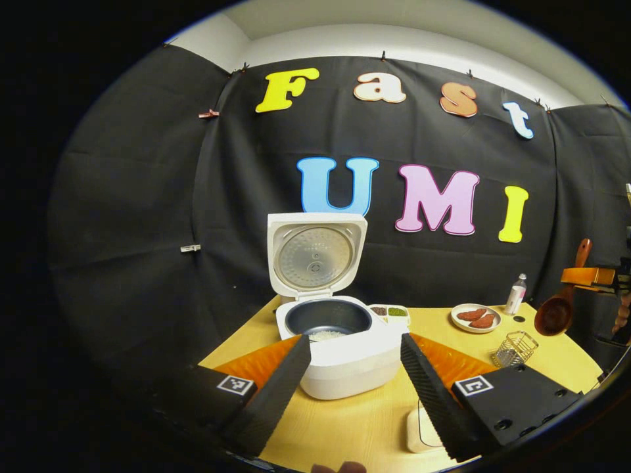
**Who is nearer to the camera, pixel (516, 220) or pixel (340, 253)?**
Pixel (340, 253)

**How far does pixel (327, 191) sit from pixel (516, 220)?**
84.1 cm

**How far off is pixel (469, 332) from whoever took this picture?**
47.5 cm

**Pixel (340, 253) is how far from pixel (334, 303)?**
15.6 cm

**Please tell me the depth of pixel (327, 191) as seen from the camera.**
79.1 cm

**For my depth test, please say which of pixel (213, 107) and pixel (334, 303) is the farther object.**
Pixel (213, 107)

